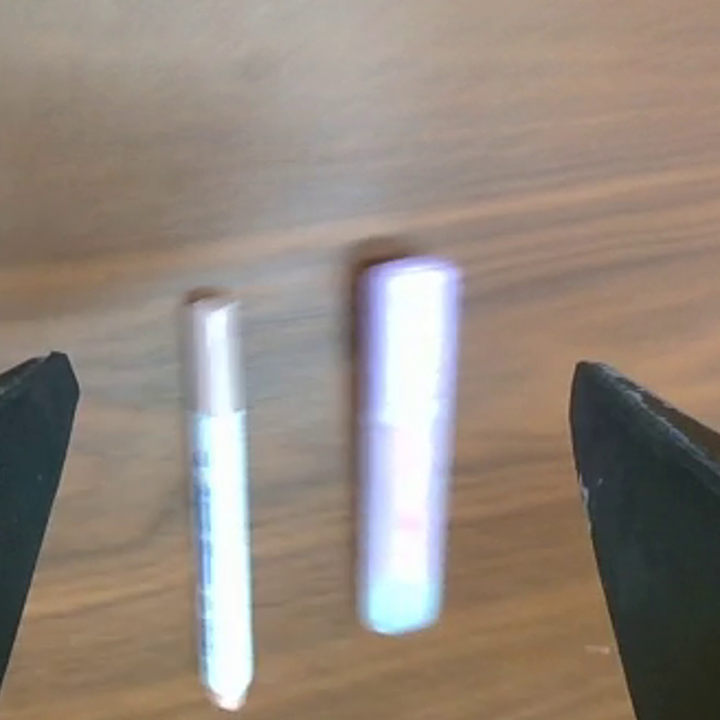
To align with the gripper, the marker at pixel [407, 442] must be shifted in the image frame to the left.
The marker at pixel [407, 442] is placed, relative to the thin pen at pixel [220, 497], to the right in this shot.
